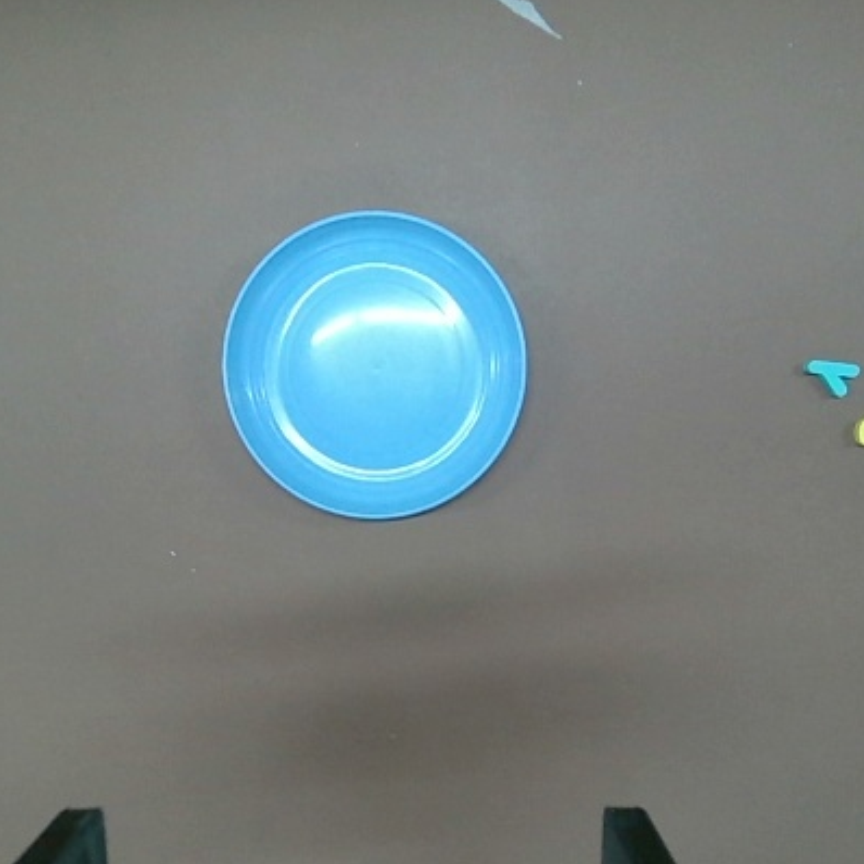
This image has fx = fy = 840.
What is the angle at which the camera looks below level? 88 deg
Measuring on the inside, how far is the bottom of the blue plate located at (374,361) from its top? 0.6 inches
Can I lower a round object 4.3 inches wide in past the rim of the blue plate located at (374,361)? yes
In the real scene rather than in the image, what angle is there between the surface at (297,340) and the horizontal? 5 deg
